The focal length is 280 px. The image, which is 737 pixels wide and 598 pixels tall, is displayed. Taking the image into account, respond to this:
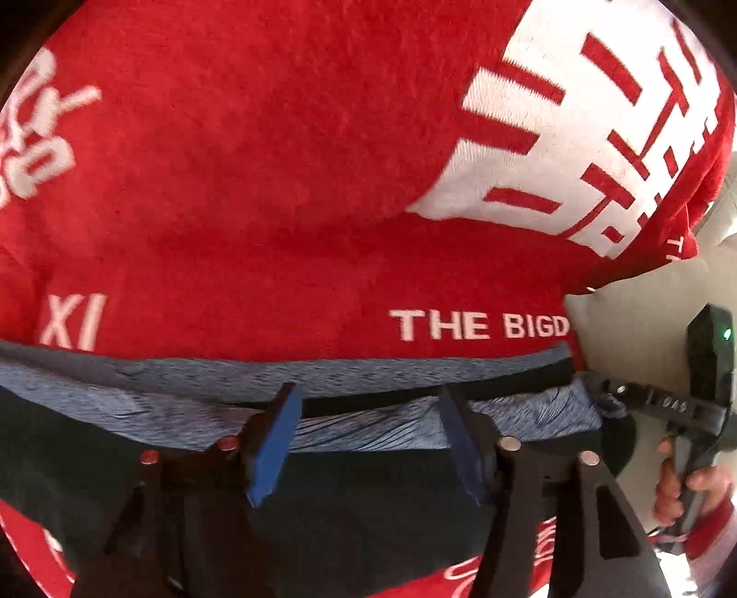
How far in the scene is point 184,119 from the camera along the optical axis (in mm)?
69

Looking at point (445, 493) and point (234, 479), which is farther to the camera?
point (445, 493)

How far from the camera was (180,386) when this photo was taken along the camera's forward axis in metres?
0.132

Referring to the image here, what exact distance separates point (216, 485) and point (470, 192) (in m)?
0.166

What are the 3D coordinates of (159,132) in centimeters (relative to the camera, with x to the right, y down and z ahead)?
(-8.1, -7.0, 6.9)

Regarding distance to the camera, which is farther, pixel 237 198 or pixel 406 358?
pixel 406 358

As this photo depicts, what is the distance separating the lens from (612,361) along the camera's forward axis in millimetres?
225

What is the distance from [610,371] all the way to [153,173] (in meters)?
0.403

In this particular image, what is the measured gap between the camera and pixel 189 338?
0.494 ft

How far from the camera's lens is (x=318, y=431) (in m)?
0.130

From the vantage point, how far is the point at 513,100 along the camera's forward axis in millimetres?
83

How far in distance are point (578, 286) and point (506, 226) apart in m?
0.173

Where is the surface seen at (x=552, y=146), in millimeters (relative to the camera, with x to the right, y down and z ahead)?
(94, -86, 106)

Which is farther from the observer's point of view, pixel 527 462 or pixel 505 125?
pixel 505 125

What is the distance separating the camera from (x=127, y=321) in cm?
13.9

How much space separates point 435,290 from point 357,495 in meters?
0.150

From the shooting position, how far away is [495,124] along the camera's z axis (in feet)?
0.312
